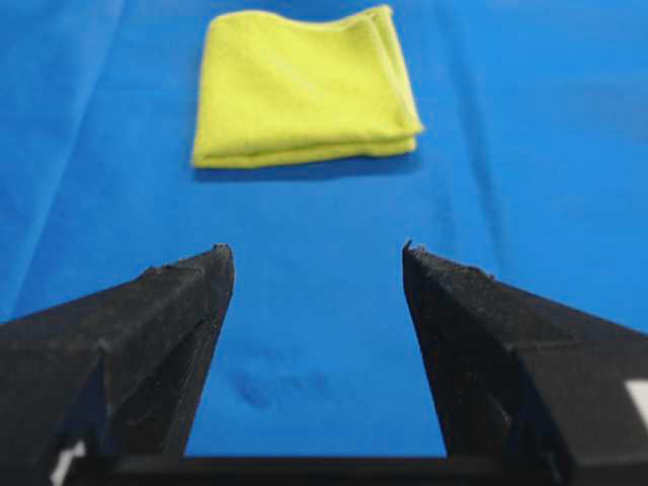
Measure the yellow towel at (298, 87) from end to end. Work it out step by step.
True size ≈ 14.7 cm
Endpoints: (199, 90), (409, 84)
Apparent size = sqrt((409 - 199)^2 + (90 - 84)^2) = 210 px
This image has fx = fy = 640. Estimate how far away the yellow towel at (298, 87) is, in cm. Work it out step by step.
Distance = focal length * true size / apparent size = 640 * 14.7 / 210 = 44.8 cm
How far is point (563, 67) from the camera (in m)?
0.480
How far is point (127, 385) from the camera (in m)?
0.098
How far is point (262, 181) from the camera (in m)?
0.422
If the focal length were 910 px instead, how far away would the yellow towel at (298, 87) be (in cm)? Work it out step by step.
Distance = focal length * true size / apparent size = 910 * 14.7 / 210 = 63.7 cm
